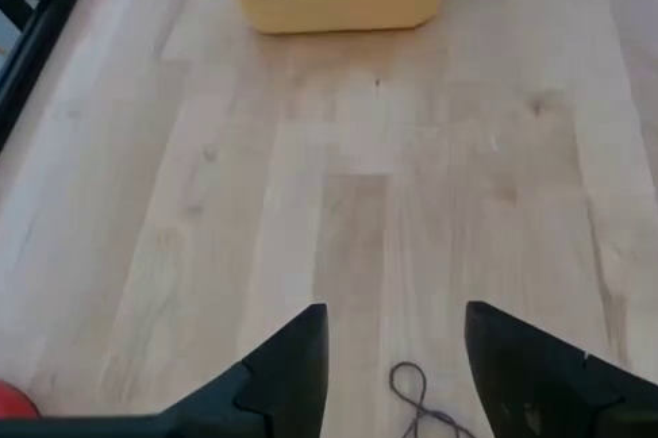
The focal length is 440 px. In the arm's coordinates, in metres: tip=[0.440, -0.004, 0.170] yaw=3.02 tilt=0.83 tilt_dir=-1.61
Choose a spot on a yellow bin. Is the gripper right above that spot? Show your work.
Yellow bin: at (333, 14)
Where the gripper would land: (396, 404)
Error right in the image ≈ -0.040 m
Error up in the image ≈ 0.311 m
Image right, in the arm's axes = (cos(yaw), sin(yaw)) = (cos(3.02), sin(3.02)) = (-0.993, 0.121)
Image up, in the arm's axes = (-sin(yaw), cos(yaw)) = (-0.121, -0.993)
Move = error right * image right + error up * image up = -0.040 * (-0.993, 0.121) + 0.311 * (-0.121, -0.993) = (0.002, -0.314) m
Goal = tip + move = (0.440, -0.004) + (0.002, -0.314) = (0.442, -0.318) m
Length of the move = sqrt(0.002^2 + (-0.314)^2) = 0.314 m
Lined up (within 0.02 m)? 0.314 >= 0.02, so no
